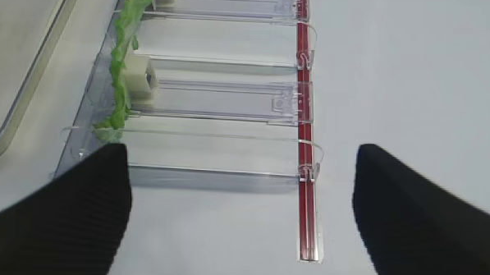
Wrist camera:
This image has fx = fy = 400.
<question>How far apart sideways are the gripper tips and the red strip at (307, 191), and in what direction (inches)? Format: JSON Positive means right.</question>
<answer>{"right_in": 1.8}</answer>
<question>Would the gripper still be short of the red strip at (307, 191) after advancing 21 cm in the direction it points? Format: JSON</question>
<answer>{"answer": false}</answer>
